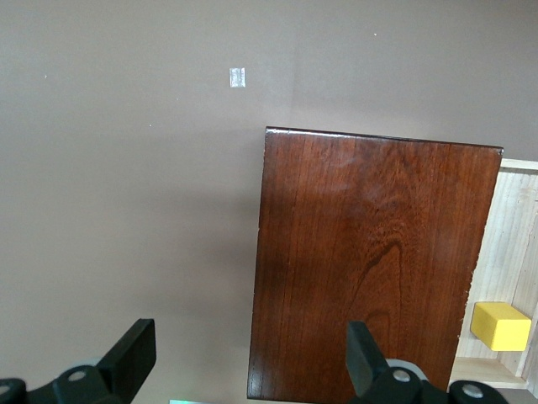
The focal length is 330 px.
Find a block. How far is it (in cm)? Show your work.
Position in the image: (501, 327)
Edge pixels: (501, 302), (501, 350)
Size in the image = 350 - 302 = 48 px
True size ~ 6.7 cm
Depth = focal length * true size / size in the image = 330 * 6.7 / 48 = 46.1 cm
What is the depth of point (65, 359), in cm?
65.0
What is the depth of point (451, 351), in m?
0.401
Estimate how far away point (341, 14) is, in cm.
50.7
